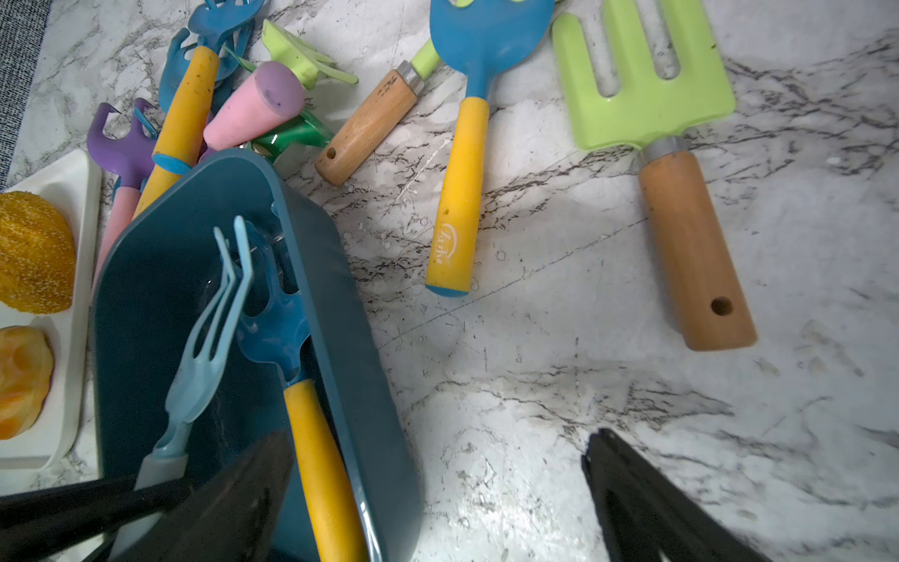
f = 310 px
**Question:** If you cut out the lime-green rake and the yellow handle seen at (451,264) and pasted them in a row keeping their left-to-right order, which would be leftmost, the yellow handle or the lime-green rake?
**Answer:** the yellow handle

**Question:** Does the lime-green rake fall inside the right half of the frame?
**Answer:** yes

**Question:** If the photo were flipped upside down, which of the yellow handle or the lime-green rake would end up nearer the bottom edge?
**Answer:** the lime-green rake

